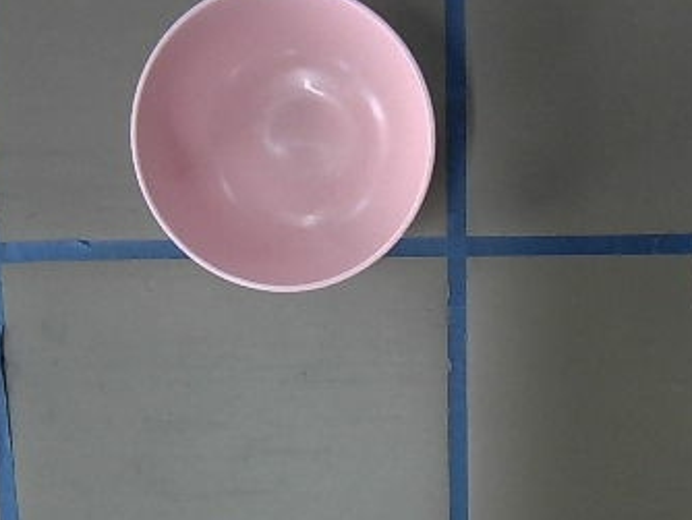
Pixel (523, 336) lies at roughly 47 centimeters from the camera.
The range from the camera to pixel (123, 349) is 51 centimeters.
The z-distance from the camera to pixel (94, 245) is 51 centimeters.
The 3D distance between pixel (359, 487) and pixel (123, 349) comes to 14 centimeters.
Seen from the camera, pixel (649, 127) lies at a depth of 46 centimeters.
